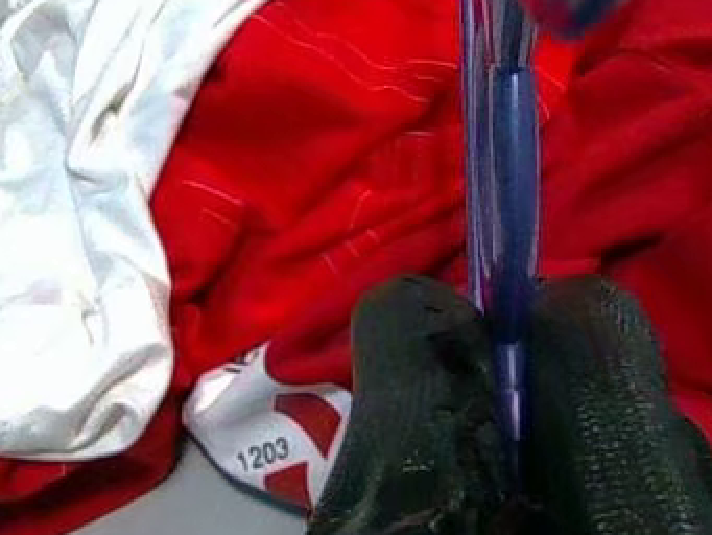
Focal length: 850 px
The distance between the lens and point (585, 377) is 2.8 inches.
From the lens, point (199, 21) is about 11.0 inches away.
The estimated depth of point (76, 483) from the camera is 9.3 inches.
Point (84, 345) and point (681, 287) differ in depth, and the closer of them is point (84, 345).
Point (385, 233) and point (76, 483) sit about 4.2 inches from each other.
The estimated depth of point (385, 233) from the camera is 9.5 inches.
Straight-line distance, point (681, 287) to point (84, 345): 6.8 inches.
